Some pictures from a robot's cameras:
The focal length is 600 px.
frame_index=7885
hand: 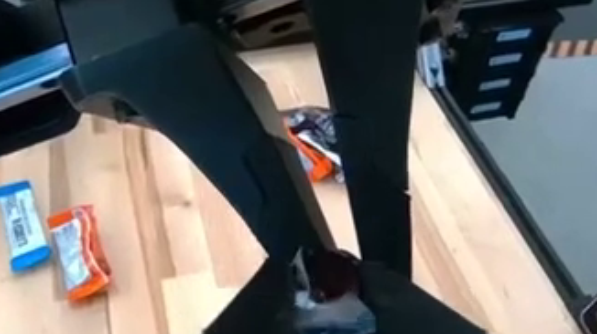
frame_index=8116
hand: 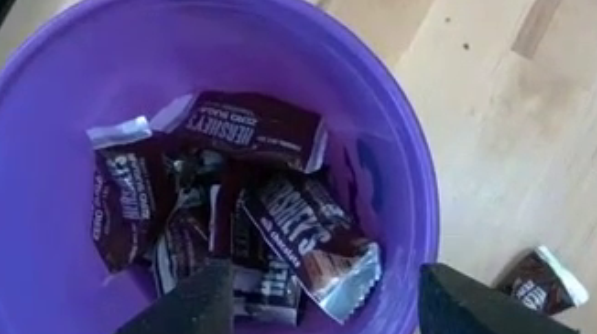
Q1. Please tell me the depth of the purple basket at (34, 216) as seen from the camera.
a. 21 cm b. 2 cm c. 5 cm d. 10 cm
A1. a

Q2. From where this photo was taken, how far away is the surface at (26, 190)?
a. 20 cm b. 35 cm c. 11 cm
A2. a

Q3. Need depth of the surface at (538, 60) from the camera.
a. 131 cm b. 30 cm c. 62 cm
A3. b

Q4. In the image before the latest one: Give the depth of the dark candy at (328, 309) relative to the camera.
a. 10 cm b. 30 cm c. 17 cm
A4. a

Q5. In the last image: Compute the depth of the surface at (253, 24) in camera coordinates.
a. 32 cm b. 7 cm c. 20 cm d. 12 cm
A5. c

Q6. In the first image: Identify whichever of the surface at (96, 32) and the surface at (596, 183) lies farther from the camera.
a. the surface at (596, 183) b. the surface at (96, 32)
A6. a

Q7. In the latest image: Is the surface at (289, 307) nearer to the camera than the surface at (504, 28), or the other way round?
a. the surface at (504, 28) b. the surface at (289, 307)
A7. b

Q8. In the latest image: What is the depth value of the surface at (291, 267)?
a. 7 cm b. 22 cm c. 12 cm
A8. b

